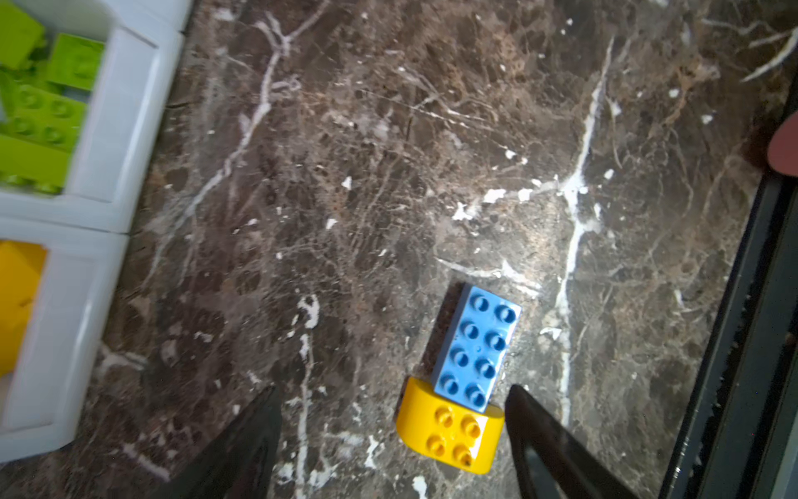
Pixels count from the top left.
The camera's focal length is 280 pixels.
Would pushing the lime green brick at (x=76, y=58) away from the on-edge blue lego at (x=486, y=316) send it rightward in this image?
No.
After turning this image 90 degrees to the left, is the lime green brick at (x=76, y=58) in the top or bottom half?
Bottom.
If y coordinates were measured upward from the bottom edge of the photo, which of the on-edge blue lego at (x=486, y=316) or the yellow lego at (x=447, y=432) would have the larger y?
The on-edge blue lego.
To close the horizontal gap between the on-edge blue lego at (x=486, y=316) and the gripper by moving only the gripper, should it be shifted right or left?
Right.
